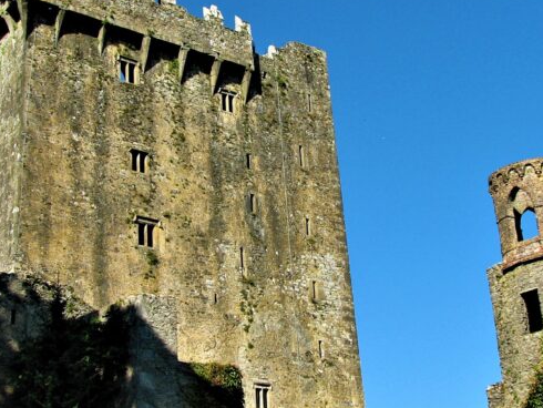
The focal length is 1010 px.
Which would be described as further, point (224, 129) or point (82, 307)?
point (224, 129)

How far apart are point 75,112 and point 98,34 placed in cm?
305

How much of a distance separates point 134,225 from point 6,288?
5941 millimetres

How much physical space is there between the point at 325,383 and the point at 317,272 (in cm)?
390

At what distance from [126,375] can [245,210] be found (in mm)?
11704

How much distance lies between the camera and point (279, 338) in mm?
32010

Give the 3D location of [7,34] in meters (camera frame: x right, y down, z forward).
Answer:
(-8.35, -5.33, 32.04)

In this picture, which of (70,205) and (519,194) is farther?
(519,194)

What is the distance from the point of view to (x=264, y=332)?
1252 inches

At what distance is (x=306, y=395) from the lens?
1248 inches

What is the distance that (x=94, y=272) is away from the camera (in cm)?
2888

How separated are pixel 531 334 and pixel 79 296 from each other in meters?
14.5

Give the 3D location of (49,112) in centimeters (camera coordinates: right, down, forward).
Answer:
(-667, -274, 3041)

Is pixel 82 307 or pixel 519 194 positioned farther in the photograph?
pixel 519 194

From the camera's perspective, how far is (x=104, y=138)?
102 ft

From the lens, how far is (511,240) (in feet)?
113

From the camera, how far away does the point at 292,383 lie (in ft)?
104

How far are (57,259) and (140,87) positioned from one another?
7355 millimetres

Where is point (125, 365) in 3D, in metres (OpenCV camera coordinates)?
(-3.29, 3.64, 22.76)

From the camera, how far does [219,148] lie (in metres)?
34.0

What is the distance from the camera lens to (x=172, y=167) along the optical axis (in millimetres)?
32431
